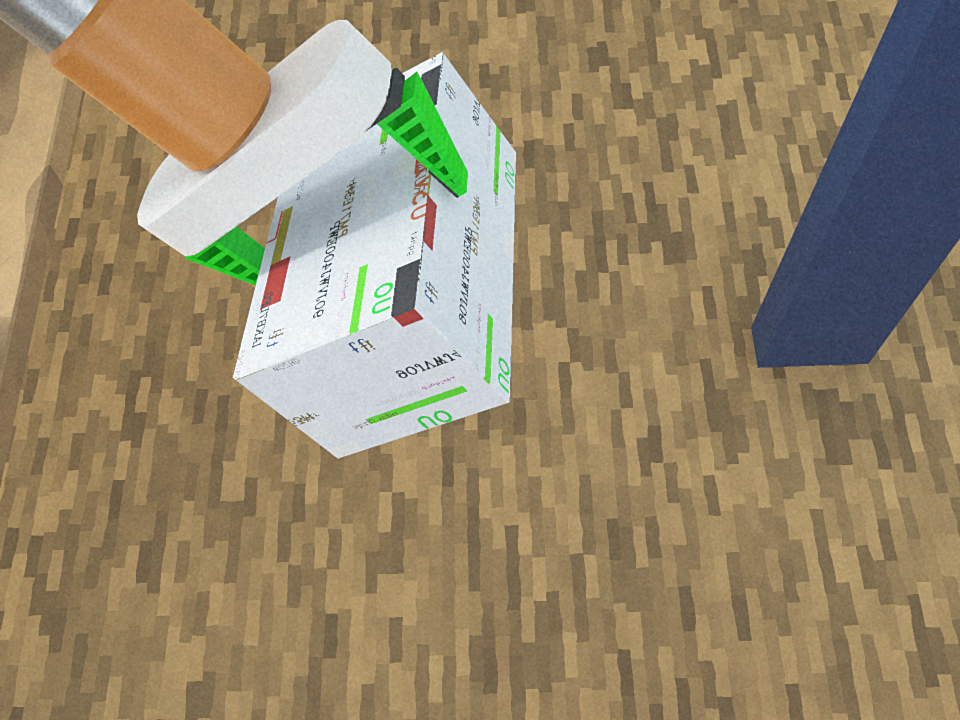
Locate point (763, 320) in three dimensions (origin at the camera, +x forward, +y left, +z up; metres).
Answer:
(1.626, -0.475, 0.066)

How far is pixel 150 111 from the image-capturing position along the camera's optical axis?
354 mm

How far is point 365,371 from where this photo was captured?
38.2cm

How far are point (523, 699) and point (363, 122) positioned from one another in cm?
124.8

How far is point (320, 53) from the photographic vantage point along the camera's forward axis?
14.35 inches

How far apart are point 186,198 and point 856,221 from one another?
1.089m

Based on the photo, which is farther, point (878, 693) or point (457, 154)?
point (878, 693)

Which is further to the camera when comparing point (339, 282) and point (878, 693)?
point (878, 693)

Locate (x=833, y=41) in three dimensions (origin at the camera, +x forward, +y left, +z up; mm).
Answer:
(2000, -729, 657)

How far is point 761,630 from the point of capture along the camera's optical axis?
148.2 centimetres

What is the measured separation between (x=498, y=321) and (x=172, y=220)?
0.461ft

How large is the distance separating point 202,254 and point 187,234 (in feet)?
0.126

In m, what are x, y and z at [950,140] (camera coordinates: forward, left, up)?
(1.134, -0.550, 0.257)

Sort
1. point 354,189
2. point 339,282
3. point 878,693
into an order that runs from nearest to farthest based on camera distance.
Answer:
point 339,282, point 354,189, point 878,693

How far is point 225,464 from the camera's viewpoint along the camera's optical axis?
163.5 centimetres

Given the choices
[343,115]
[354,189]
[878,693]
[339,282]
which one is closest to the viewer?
[343,115]

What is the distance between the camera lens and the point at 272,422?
166.6 cm

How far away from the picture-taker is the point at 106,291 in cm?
179.6

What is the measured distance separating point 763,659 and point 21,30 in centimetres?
139.1

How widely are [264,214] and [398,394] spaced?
1.544 m

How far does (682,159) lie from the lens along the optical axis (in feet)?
6.172

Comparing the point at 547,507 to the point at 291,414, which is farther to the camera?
the point at 547,507

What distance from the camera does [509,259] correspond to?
44.2cm
